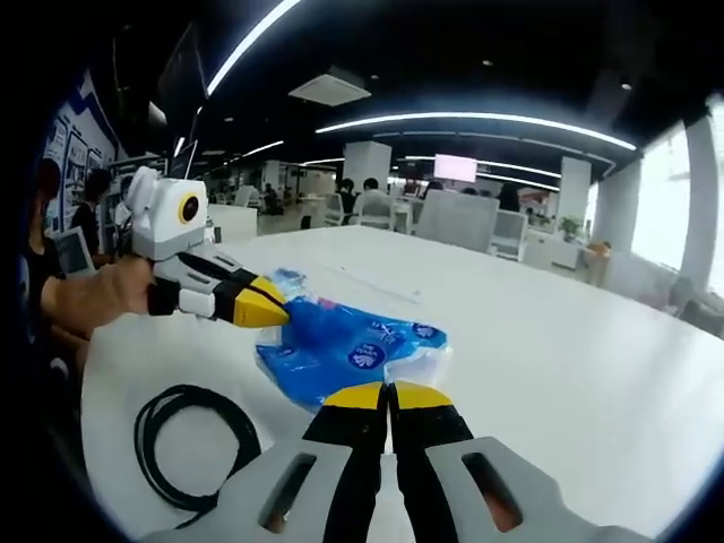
Checking: how far is the point at (519, 318) from my camera right now?
0.409m
Estimate the camera's range to the point at (244, 292).
0.179m
From where the camera stands, is the point at (503, 269) or the point at (309, 170) closer?
the point at (503, 269)
For this image, is the camera closer to the point at (561, 162) or not, when compared with the point at (529, 454)?
no
How far does the camera sit from the point at (307, 189)?
5.075m
